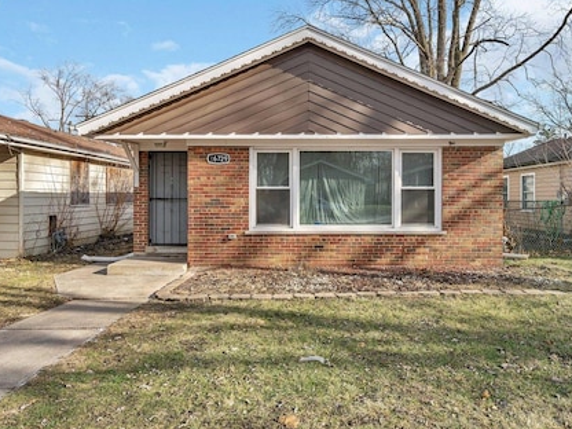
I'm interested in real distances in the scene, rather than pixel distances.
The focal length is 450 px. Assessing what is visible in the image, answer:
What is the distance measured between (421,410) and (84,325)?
13.4ft

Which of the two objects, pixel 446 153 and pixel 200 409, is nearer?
pixel 200 409

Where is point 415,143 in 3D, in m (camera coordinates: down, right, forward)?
(-1.33, 2.44, 8.27)

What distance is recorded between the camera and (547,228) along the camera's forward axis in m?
14.7

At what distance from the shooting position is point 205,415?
10.6 ft

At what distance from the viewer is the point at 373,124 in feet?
26.5

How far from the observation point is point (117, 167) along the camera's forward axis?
15244 millimetres

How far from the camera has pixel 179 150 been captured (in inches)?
379

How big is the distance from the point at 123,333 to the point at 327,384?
102 inches

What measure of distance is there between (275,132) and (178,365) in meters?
4.93

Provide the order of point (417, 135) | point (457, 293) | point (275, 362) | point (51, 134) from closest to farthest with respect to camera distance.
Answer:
point (275, 362) < point (457, 293) < point (417, 135) < point (51, 134)

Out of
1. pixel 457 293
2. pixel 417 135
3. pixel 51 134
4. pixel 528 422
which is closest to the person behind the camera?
pixel 528 422

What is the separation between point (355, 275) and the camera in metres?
7.89

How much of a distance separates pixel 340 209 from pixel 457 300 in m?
3.01

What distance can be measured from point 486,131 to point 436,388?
581 centimetres

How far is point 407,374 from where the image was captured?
3847mm

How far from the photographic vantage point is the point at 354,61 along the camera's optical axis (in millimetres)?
8273

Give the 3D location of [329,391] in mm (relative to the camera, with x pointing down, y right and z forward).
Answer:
(1368, 345, 3572)

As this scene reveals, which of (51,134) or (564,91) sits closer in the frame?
(51,134)

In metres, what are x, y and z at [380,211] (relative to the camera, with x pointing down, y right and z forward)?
(-0.08, 1.81, 8.55)

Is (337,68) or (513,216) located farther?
(513,216)

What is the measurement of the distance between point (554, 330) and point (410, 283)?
8.18 feet

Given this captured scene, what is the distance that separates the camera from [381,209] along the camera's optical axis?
28.1 ft
